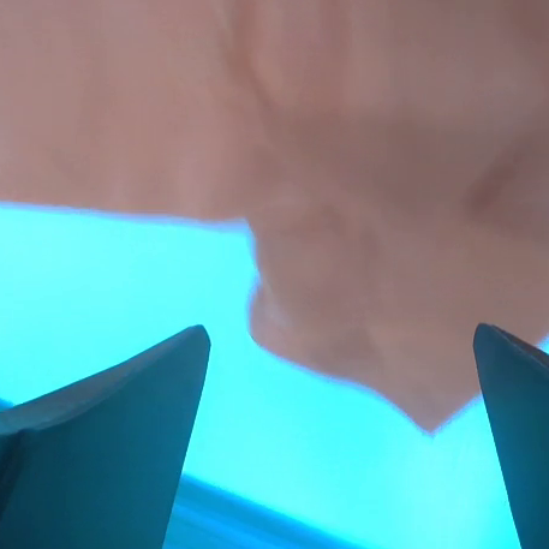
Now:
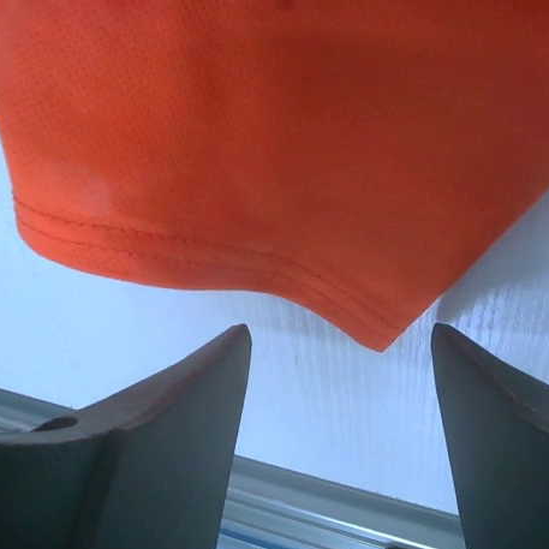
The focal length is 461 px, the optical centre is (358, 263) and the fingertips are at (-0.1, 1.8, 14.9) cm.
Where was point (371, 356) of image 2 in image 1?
[417, 430]
